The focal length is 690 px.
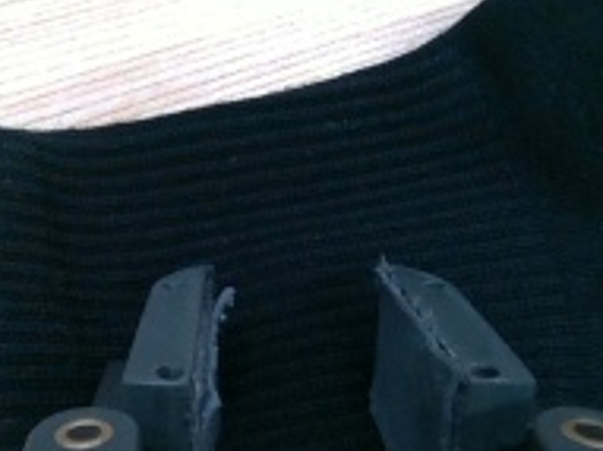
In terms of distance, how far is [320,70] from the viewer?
14.7 centimetres

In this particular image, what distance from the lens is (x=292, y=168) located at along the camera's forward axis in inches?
4.47

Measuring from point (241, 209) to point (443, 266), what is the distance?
3.2 centimetres

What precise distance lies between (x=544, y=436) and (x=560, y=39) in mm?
85

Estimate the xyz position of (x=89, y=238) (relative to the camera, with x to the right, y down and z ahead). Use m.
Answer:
(-0.032, 0.002, 0.101)

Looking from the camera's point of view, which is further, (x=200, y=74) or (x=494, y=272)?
(x=200, y=74)

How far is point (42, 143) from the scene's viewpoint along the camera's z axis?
0.355ft

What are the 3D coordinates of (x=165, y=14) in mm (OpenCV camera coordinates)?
(-30, -45, 150)

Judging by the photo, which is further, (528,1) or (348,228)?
(528,1)

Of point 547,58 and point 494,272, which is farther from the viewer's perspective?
point 547,58

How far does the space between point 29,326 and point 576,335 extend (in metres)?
0.079

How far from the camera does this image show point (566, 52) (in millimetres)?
130

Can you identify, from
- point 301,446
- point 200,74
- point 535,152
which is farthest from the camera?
point 200,74

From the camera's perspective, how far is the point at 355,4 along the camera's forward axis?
15.7cm

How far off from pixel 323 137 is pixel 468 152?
2.5 centimetres

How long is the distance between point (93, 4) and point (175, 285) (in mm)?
85

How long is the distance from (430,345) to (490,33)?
7.8 cm

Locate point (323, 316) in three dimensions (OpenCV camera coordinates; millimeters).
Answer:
(3, 13, 99)

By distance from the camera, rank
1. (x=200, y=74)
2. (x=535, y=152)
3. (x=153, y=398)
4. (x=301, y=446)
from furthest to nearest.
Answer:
(x=200, y=74)
(x=535, y=152)
(x=301, y=446)
(x=153, y=398)

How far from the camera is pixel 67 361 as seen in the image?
92 mm

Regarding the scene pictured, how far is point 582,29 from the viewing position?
132mm

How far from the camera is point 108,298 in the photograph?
3.84 inches

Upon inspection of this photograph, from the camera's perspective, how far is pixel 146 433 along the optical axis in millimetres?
70
